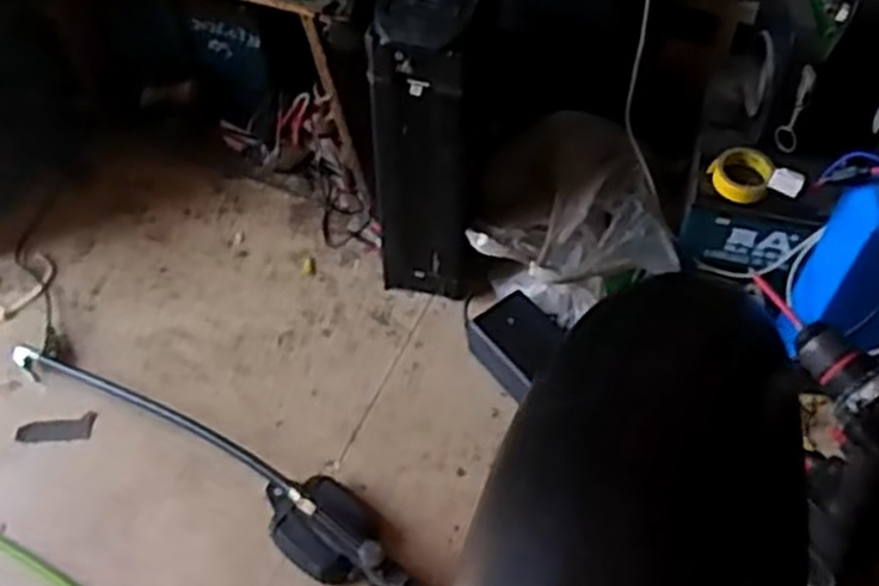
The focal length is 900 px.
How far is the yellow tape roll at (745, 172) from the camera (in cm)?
86.5
